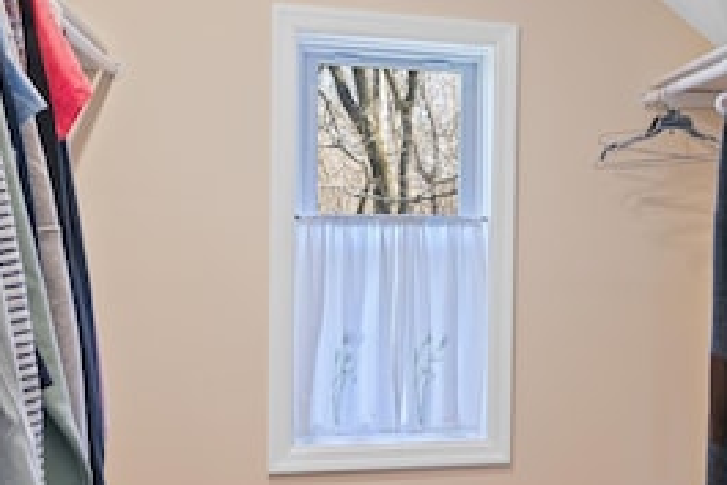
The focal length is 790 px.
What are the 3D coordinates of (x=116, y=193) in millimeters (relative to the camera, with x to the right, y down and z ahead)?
(-665, -131, 2341)

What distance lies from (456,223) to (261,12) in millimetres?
840

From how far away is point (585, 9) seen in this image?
241 centimetres

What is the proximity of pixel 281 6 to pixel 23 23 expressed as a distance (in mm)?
1162

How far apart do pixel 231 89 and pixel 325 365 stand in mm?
870

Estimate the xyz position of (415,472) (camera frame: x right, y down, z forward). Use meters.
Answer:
(0.17, 0.71, 2.39)

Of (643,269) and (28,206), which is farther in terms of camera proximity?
(643,269)

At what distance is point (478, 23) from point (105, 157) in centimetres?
114

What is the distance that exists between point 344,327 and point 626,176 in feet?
3.33

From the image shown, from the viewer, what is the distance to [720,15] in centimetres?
227

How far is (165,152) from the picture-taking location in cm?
235

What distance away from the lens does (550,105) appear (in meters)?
2.40

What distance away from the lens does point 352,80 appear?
252 centimetres

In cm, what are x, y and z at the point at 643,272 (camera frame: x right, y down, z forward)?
(91, 10, 242)

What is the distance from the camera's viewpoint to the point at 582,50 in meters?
2.41

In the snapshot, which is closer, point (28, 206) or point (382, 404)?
point (28, 206)

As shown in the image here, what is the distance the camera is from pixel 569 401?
241 centimetres

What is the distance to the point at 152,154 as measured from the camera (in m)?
2.35

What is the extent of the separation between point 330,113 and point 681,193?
3.75ft

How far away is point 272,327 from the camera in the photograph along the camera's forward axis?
237cm
